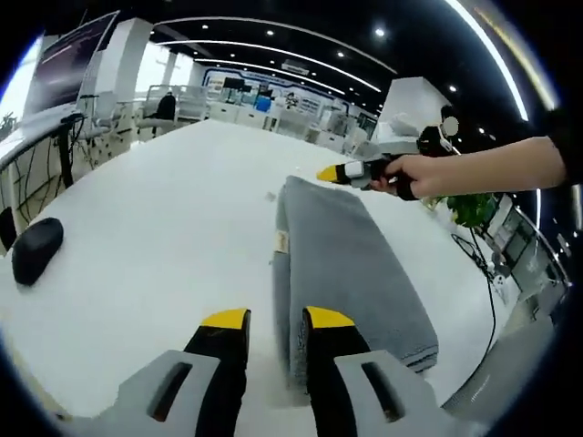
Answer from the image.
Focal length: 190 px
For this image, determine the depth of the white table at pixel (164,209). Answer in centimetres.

approx. 22.2 cm

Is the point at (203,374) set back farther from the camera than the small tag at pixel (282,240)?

no

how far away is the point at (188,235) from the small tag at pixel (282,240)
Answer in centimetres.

approx. 11.7 cm

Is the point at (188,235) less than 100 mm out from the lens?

no

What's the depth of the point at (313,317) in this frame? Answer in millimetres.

approx. 94 mm

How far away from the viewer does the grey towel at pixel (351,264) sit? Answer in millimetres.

approx. 233 mm

